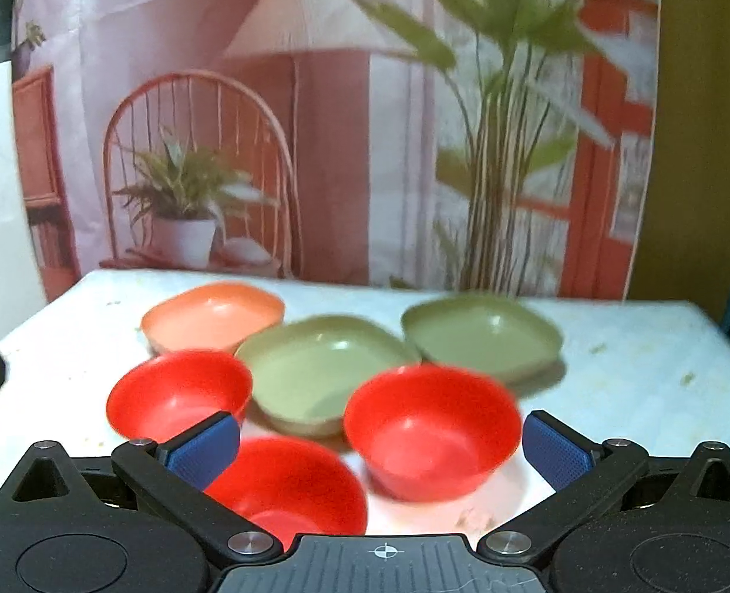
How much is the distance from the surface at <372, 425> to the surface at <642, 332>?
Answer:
37.5 centimetres
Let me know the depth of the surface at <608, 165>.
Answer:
Close to 50.5 centimetres.
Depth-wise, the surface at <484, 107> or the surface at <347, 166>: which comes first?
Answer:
That's the surface at <484, 107>.
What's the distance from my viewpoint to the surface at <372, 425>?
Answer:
It's 30.2 centimetres away.
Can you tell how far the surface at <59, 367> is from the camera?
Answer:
40.4 centimetres, roughly.
